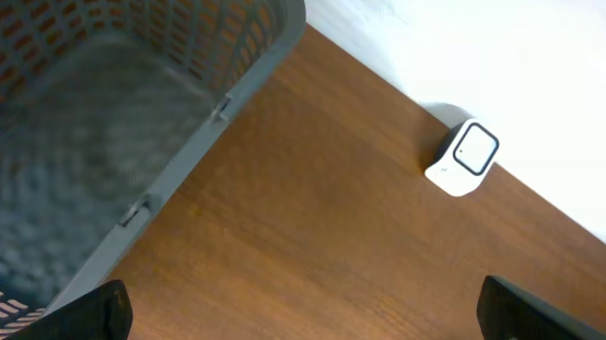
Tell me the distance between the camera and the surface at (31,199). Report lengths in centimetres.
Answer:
44.0 centimeters
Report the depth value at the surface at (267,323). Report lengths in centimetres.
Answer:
51.7 centimeters
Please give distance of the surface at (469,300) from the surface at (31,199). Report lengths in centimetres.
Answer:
70.2 centimeters
